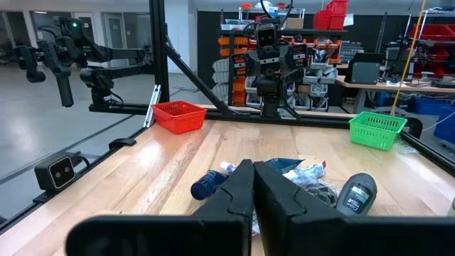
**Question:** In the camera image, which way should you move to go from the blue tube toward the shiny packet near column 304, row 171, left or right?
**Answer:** Right

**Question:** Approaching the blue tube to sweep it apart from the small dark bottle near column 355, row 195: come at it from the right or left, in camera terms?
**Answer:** Right

